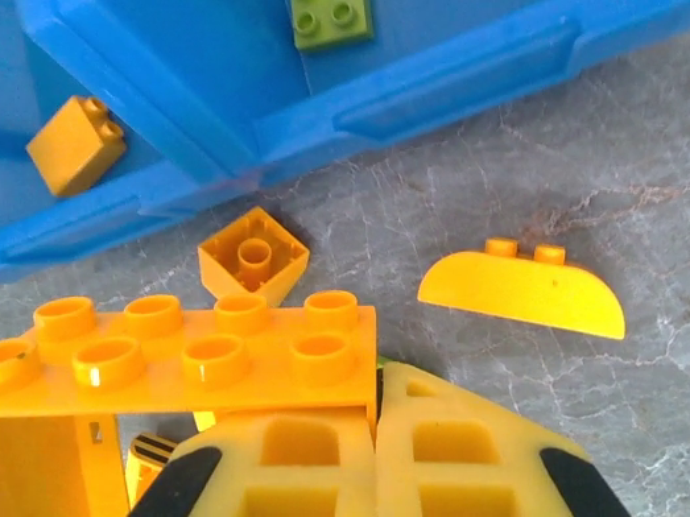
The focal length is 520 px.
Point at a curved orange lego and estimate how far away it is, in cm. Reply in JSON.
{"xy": [495, 282], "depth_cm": 16.3}
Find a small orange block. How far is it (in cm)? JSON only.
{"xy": [78, 144], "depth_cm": 24.0}
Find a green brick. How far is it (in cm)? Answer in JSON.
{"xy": [330, 9], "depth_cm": 20.4}
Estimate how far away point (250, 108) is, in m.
0.172
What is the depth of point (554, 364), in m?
0.186
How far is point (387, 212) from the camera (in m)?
0.209
